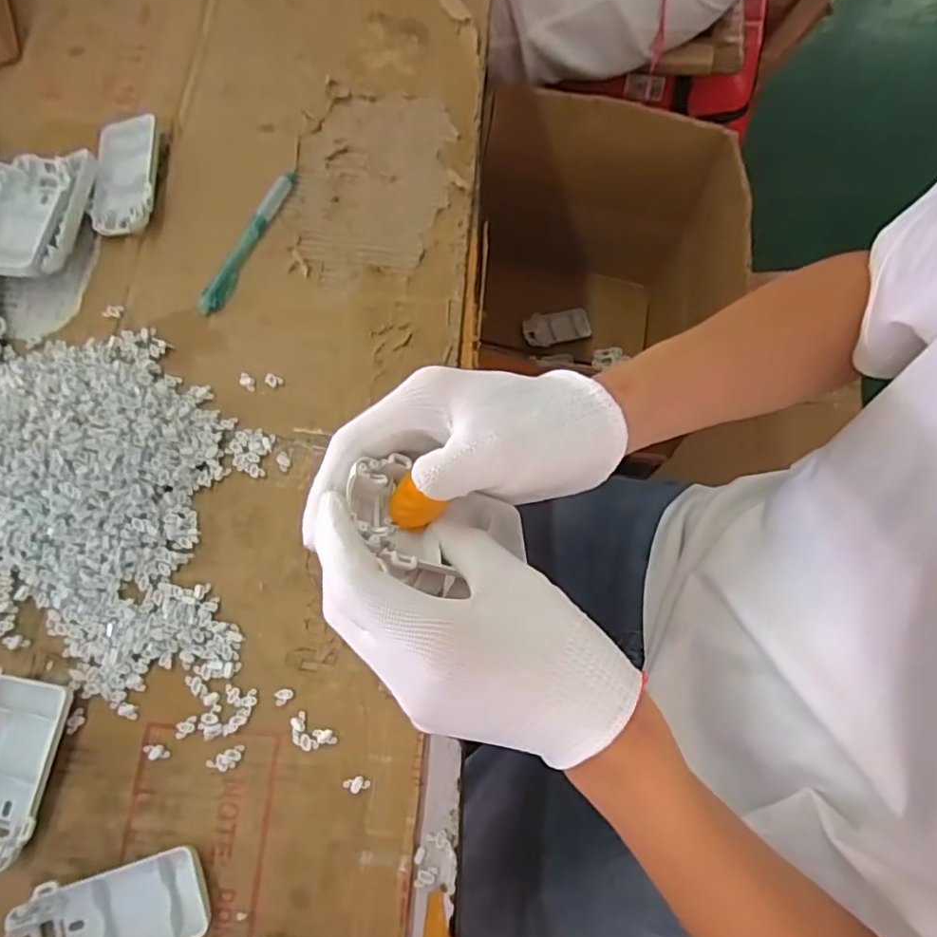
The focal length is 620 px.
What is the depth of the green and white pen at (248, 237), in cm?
44.2
